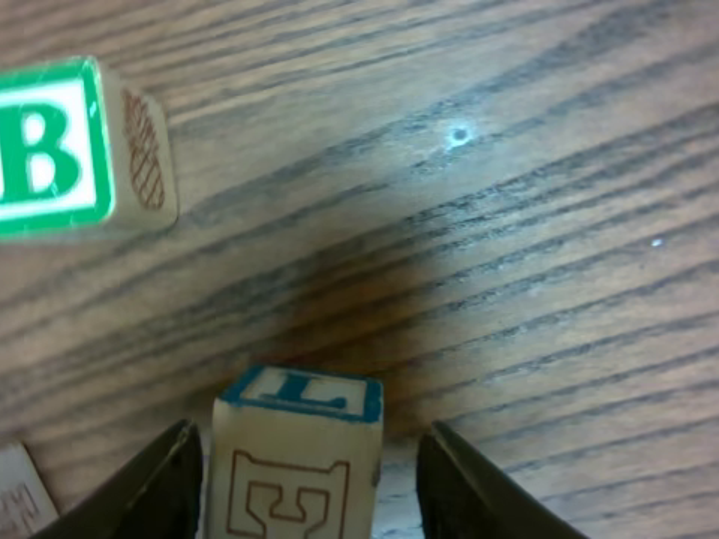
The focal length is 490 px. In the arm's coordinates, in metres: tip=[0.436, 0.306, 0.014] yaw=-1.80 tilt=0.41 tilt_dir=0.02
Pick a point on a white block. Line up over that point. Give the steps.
White block: at (297, 419)
Spot straight below the gripper: (306, 445)
Gap right in the image: about 0.000 m
Gap up in the image: about 0.009 m
Image right, in the arm's axes = (cos(yaw), sin(yaw)) = (cos(-1.80), sin(-1.80)) = (-0.227, -0.974)
Image up, in the arm's axes = (-sin(yaw), cos(yaw)) = (0.974, -0.227)
Move = gap right * image right + gap up * image up = 0.000 * (-0.227, -0.974) + 0.009 * (0.974, -0.227) = (0.009, -0.002) m
Goal = tip + move = (0.436, 0.306) + (0.009, -0.002) = (0.445, 0.304) m
Length of the move = sqrt(0.009^2 + (-0.002)^2) = 0.009 m
Lined up before the move (within 0.02 m)? 0.009 < 0.02, so yes
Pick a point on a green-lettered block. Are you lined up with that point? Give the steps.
Green-lettered block: at (60, 128)
Spot straight below the gripper: (306, 445)
Gap right in the image: about -0.044 m
Gap up in the image: about 0.060 m
Image right, in the arm's axes = (cos(yaw), sin(yaw)) = (cos(-1.80), sin(-1.80)) = (-0.227, -0.974)
Image up, in the arm's axes = (-sin(yaw), cos(yaw)) = (0.974, -0.227)
Move = gap right * image right + gap up * image up = -0.044 * (-0.227, -0.974) + 0.060 * (0.974, -0.227) = (0.068, 0.029) m
Goal = tip + move = (0.436, 0.306) + (0.068, 0.029) = (0.504, 0.335) m
Length of the move = sqrt(0.068^2 + 0.029^2) = 0.074 m
Lined up (within 0.02 m)? 0.074 >= 0.02, so no
